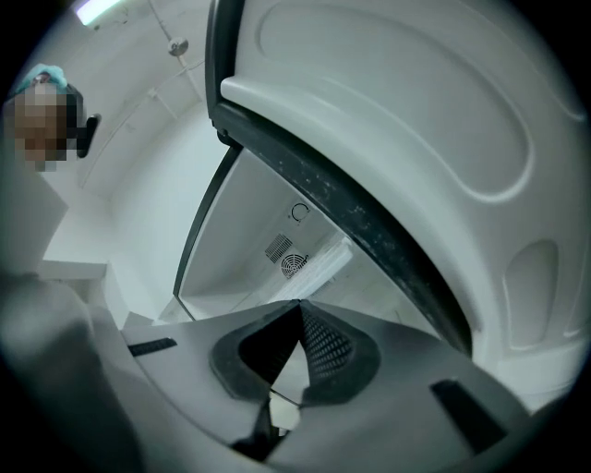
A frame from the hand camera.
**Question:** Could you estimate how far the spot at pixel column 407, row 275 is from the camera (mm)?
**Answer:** 64 mm

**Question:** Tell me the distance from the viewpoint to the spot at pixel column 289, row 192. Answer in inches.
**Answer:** 12.1 in

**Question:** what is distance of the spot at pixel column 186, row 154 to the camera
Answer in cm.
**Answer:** 86.4 cm

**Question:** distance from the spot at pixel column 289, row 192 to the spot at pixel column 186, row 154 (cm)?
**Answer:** 116.7 cm

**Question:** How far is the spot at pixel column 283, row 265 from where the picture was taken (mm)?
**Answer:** 385 mm

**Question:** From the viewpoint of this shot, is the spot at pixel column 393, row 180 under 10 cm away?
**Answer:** yes

